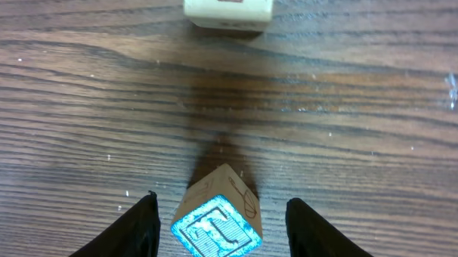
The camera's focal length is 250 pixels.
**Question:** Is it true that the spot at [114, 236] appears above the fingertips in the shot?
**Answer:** no

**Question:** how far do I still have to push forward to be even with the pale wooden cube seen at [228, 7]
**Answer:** 19 mm

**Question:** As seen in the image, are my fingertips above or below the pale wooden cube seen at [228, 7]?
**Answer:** below

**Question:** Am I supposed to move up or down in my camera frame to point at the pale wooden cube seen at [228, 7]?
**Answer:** up

